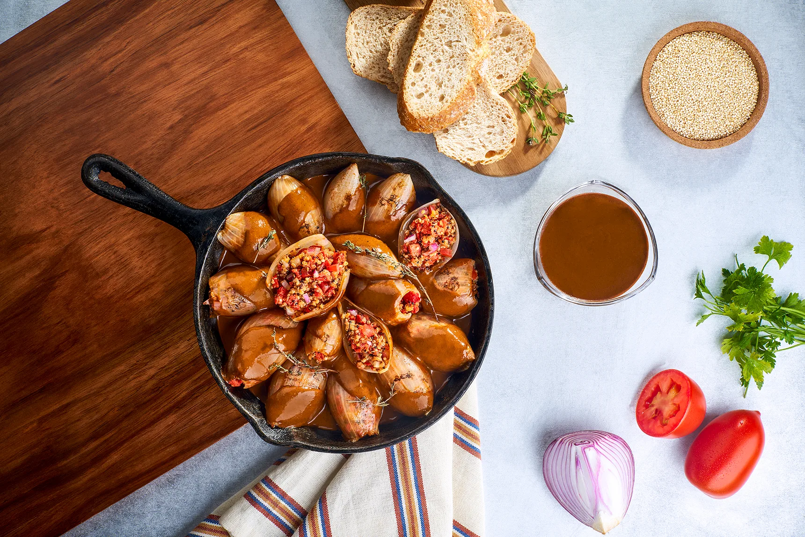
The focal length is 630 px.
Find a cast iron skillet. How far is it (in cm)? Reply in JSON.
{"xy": [213, 253], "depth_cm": 48.1}
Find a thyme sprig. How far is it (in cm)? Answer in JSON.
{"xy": [394, 265], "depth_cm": 48.3}
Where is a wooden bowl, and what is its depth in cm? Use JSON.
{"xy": [754, 61], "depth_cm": 62.3}
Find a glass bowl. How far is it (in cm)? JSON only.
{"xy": [647, 227], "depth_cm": 60.9}
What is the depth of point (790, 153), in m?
0.658
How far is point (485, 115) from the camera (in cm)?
58.8
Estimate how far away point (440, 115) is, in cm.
56.6
